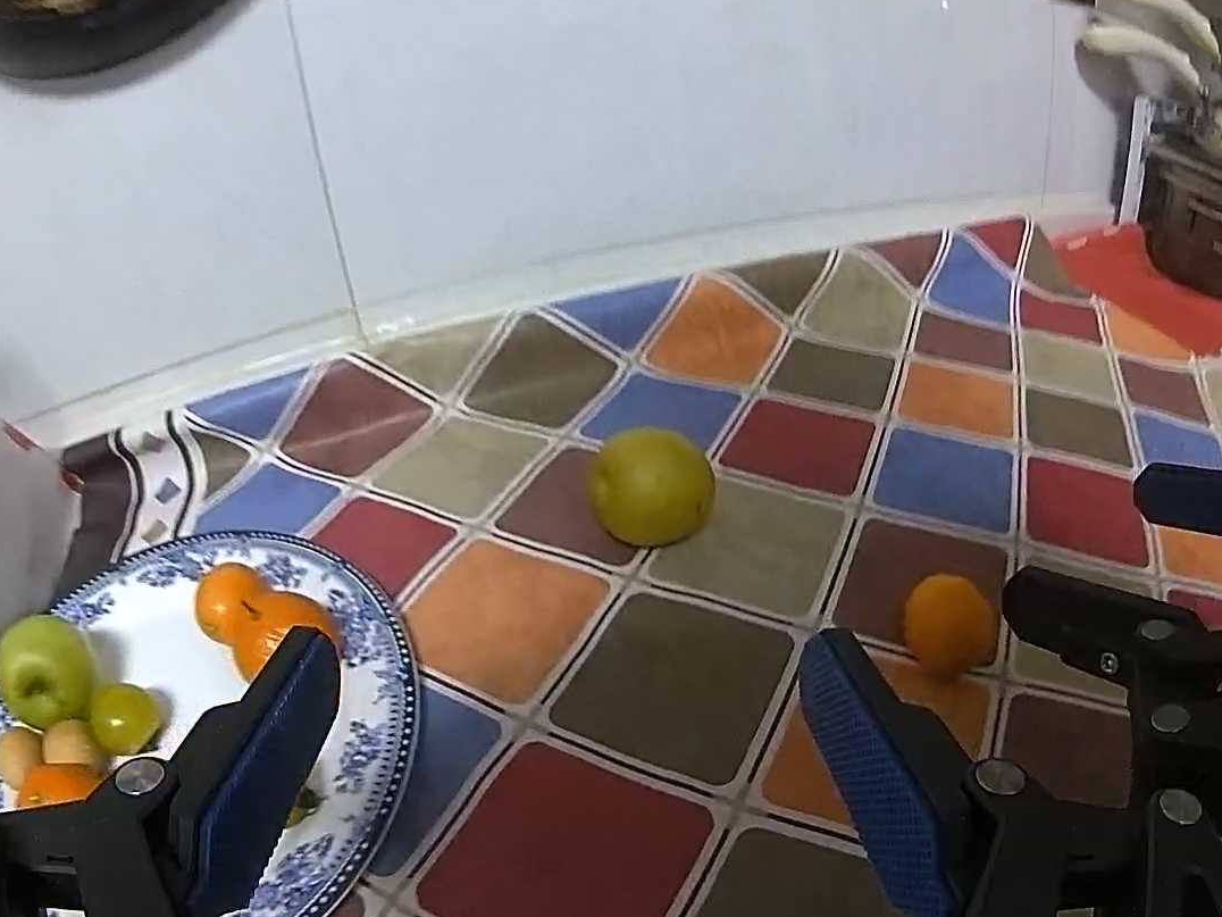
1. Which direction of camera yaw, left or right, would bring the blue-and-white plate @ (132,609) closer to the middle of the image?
left
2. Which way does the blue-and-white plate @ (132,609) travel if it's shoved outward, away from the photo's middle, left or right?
left
